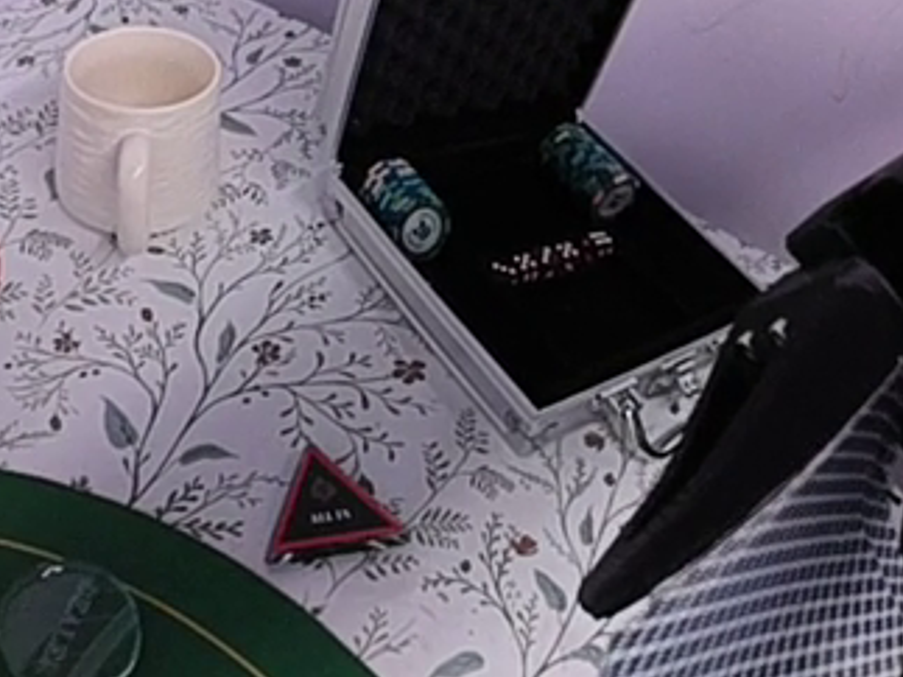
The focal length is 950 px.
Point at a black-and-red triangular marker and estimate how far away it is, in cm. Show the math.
Position in the image: (331, 510)
Endpoints: (286, 501), (392, 544)
Apparent size = √((392 - 286)² + (544 - 501)²) = 114 px
Real size ≈ 5.2 cm
Distance = focal length · real size / apparent size = 950 · 5.2 / 114 = 43.3 cm
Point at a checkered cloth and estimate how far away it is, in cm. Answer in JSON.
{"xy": [786, 636], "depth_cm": 13.1}
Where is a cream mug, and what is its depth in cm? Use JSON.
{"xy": [138, 130], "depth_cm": 44.9}
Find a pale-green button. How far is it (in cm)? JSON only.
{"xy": [71, 628], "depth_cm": 32.0}
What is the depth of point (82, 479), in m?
0.378
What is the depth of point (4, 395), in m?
0.393
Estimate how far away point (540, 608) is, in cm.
41.1
